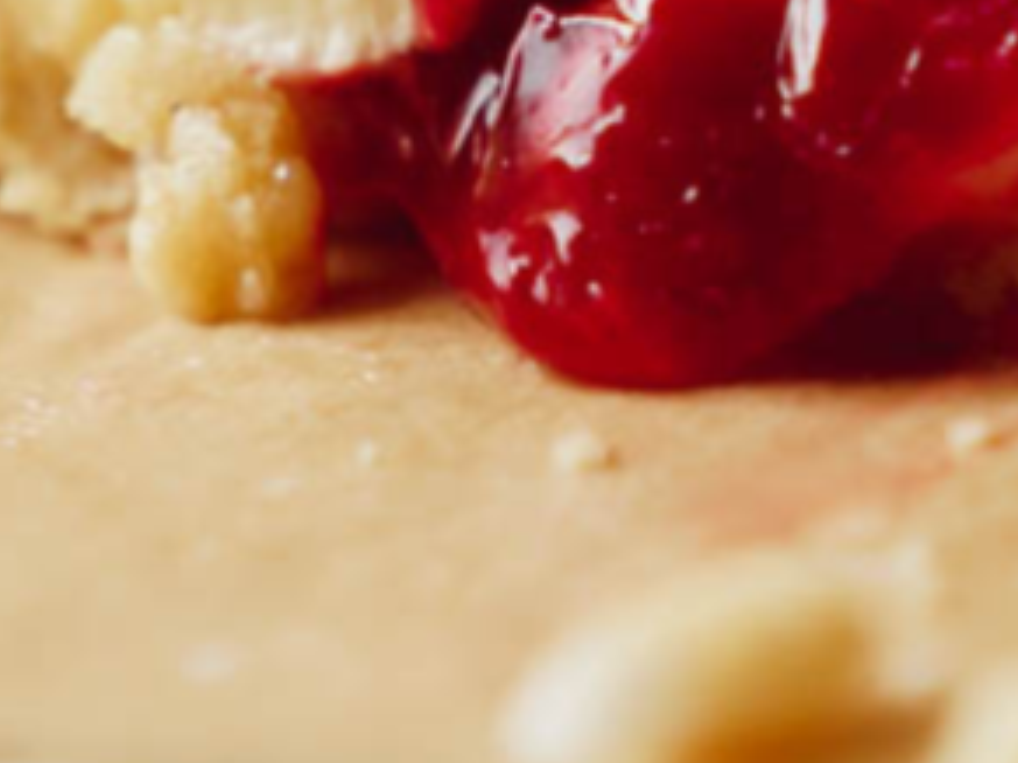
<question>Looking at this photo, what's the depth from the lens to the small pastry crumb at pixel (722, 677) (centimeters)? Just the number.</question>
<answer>19.4</answer>
